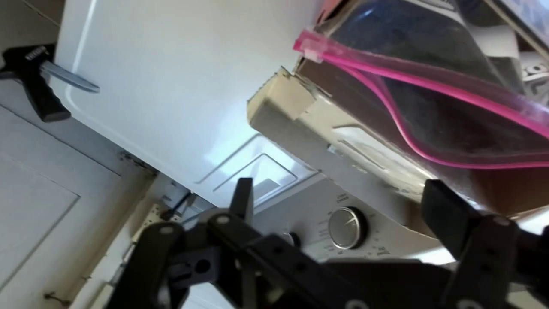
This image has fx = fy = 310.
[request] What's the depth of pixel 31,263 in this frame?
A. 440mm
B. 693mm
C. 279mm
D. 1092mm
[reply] B. 693mm
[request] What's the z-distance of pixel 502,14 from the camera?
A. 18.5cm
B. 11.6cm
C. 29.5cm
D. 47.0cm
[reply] A. 18.5cm
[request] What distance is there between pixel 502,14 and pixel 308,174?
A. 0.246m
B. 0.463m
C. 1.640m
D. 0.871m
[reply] B. 0.463m
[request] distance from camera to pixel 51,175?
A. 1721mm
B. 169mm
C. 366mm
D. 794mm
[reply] D. 794mm
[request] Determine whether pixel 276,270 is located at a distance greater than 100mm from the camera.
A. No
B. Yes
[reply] A. No
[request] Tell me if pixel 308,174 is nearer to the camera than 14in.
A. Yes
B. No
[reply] B. No
